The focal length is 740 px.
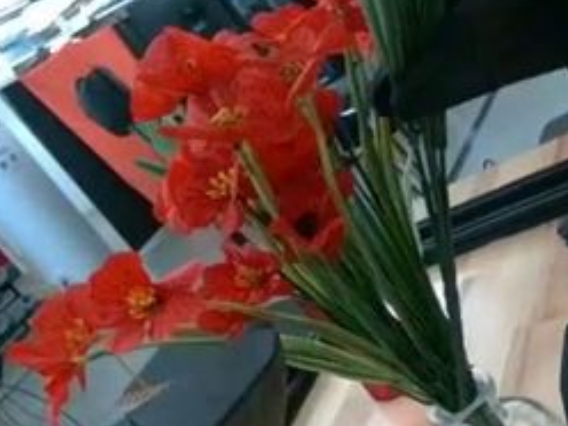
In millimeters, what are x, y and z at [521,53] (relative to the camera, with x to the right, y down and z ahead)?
(79, -53, 240)

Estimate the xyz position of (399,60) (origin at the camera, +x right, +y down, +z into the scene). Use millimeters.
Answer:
(36, -47, 229)

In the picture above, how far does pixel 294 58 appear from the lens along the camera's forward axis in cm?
23.8

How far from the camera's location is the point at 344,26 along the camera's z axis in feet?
0.747

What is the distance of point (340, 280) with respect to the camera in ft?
0.845

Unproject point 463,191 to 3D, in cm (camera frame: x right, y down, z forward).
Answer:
(20.8, -2.5, 83.8)

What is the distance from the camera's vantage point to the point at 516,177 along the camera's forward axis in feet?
2.545

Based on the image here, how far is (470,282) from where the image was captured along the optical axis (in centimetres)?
66.4

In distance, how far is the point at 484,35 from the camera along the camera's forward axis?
9.19 inches

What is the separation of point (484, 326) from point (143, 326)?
0.419 m

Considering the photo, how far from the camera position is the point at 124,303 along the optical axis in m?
0.232

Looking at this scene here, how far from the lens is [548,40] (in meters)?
0.242

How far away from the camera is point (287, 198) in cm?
24.2
